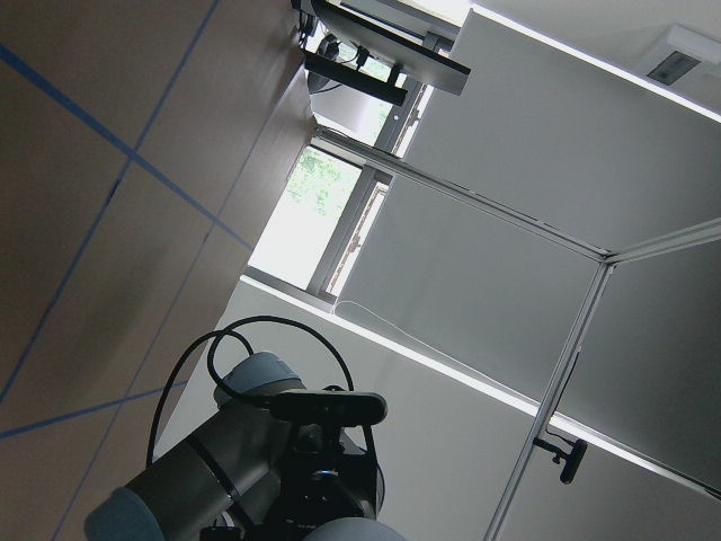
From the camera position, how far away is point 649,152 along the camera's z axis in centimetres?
217.8

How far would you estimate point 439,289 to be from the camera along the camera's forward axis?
2.090 m

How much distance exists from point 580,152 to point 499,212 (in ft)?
2.867

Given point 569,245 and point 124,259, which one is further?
point 569,245

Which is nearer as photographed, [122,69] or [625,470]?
[122,69]

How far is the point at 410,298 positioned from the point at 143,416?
119.6 centimetres

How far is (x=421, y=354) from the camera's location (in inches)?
81.51

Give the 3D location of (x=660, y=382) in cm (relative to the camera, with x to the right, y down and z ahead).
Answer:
(117.7, 43.1, 204.5)

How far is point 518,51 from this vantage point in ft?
7.429

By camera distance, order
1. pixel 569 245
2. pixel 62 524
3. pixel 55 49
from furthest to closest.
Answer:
pixel 569 245
pixel 62 524
pixel 55 49

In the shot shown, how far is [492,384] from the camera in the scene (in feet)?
6.714

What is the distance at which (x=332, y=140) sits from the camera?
143.2cm

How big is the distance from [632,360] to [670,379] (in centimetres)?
16.2

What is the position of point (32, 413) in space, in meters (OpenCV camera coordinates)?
(-0.441, 0.188, 0.699)

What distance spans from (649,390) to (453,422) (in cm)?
78.6

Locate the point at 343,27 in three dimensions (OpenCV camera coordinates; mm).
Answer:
(-33, -466, 993)

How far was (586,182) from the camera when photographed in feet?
7.114

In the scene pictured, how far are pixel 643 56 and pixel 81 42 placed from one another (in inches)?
96.37

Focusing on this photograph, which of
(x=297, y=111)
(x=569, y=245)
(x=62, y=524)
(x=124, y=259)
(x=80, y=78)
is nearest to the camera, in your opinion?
(x=80, y=78)

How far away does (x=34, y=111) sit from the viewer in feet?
1.557

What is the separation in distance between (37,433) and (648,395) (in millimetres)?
2068

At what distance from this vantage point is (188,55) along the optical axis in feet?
2.208

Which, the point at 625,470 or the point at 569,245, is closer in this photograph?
the point at 569,245
